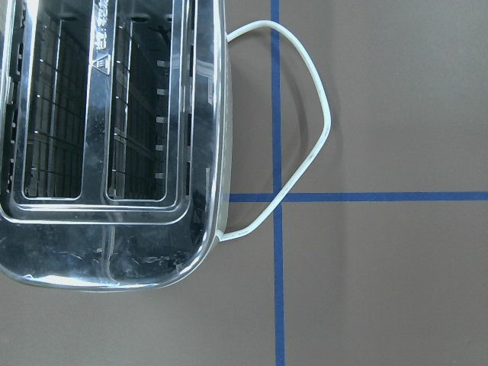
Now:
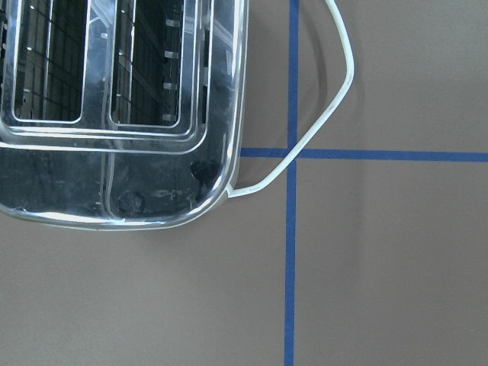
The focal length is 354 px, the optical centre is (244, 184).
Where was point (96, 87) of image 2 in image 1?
[94, 168]
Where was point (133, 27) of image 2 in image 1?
[126, 107]
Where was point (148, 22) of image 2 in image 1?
[141, 92]
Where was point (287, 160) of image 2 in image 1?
[273, 204]
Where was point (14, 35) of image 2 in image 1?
[24, 124]
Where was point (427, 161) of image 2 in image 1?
[403, 201]
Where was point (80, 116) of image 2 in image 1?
[80, 193]
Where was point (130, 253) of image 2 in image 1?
[128, 296]
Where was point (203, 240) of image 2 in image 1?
[197, 282]
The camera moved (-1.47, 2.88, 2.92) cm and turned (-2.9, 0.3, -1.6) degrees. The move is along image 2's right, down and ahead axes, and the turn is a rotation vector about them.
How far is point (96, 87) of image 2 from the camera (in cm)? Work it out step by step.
Same point in image 1: (94, 168)
Lens distortion: small
Corrected for the turn = (94, 168) rotated by (2.9, -0.3, 1.6) degrees = (92, 146)
Parallax in y = 146 - 87 = 59 px
Pixels from centre = 146 - 184 = -38 px
Depth = (focal length * move down - pixels from centre * move ahead) / parallax = (354 * 2.88 - (-38) * 2.92) / 59 = (1019.52 - (-110.96)) / 59 = 1130.48 / 59 = 19.2 cm
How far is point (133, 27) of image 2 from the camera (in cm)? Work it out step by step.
Same point in image 1: (126, 107)
Lens distortion: small
Corrected for the turn = (126, 107) rotated by (2.9, -0.3, 1.6) degrees = (125, 84)
Parallax in y = 84 - 27 = 57 px
Pixels from centre = 84 - 184 = -100 px
Depth = (focal length * move down - pixels from centre * move ahead) / parallax = (354 * 2.88 - (-100) * 2.92) / 57 = (1019.52 - (-292)) / 57 = 1311.52 / 57 = 23.0 cm
